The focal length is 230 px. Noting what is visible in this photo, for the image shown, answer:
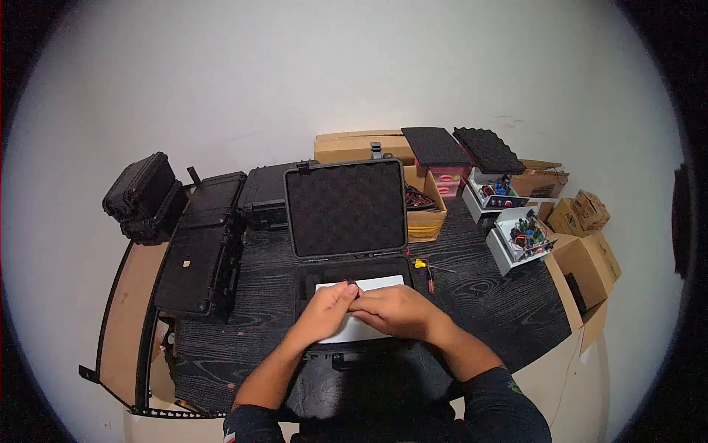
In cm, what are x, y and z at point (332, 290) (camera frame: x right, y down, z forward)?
(-2.0, 11.2, 35.4)

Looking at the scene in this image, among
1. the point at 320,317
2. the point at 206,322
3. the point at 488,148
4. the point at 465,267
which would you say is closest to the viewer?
the point at 320,317

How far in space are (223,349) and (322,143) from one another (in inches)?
37.47

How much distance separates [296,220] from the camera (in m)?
0.521

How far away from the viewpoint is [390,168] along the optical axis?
1.658 feet

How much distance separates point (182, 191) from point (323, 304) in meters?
0.703

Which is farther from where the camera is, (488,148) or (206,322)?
(488,148)

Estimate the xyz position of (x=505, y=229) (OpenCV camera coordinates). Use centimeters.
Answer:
(48.4, 2.6, 55.5)

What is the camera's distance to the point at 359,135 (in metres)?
1.077

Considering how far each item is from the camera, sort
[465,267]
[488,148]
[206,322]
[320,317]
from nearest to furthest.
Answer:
[320,317] < [206,322] < [465,267] < [488,148]

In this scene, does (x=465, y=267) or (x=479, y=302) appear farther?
(x=465, y=267)

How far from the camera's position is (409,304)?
299mm

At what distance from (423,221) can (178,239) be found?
73.7cm

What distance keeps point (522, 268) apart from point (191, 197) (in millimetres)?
1171

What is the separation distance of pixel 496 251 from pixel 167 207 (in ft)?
3.546

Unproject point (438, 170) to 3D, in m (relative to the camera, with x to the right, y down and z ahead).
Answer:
(0.315, -0.169, 0.701)

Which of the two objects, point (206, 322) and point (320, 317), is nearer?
point (320, 317)

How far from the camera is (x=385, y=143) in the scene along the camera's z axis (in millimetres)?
1055

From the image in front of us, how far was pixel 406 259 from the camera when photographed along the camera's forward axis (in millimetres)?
513

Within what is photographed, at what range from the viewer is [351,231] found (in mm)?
521

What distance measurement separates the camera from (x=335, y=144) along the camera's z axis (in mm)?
1020

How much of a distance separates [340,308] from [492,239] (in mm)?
545

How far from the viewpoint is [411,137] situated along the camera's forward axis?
2.430 ft
